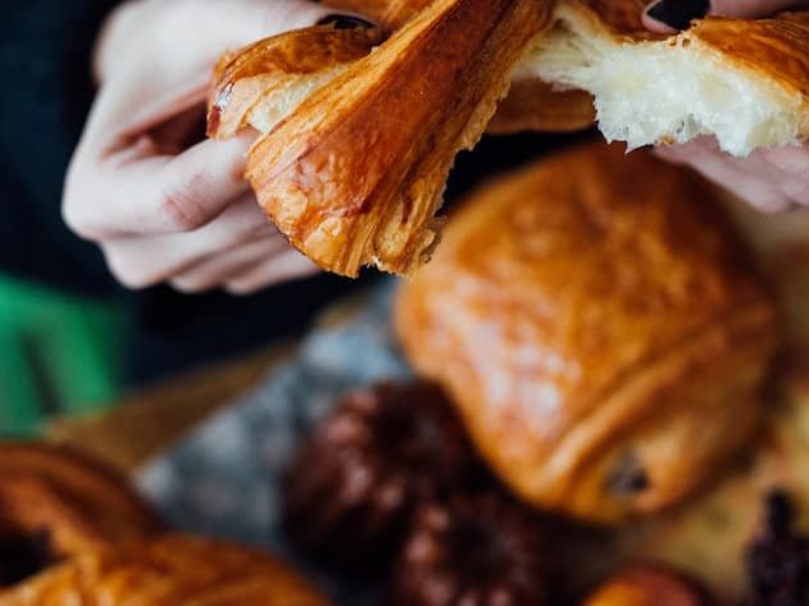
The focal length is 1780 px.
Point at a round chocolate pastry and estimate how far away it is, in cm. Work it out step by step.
Pixel: (373, 474)
Opposite edges: (298, 546), (446, 400)
Size in pixels = √((446 - 298)² + (546 - 400)²) = 208 px
True size ≈ 5.8 cm
Distance = focal length × true size / size in pixels = 1780 × 5.8 / 208 = 49.6 cm
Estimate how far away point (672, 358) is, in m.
0.474
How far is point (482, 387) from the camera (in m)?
0.491
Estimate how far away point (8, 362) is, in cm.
68.4
